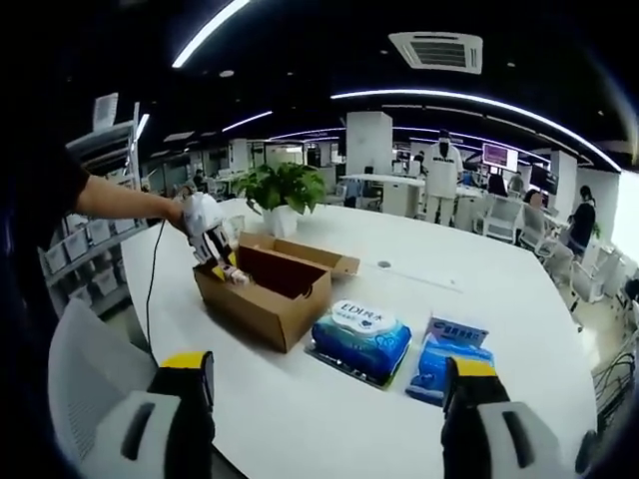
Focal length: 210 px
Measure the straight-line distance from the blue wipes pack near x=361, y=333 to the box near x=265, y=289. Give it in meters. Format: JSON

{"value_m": 0.298}

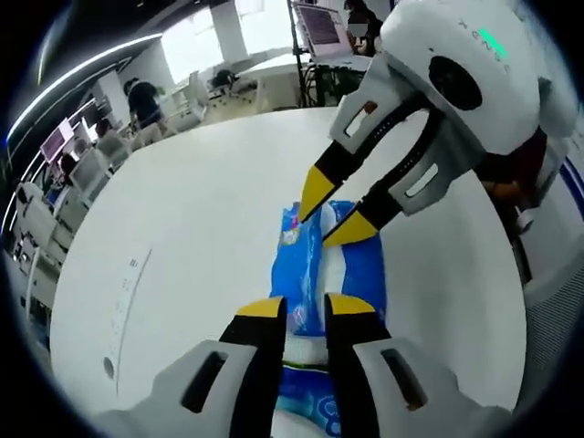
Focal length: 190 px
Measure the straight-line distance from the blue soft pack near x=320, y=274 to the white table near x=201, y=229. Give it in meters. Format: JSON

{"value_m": 0.201}

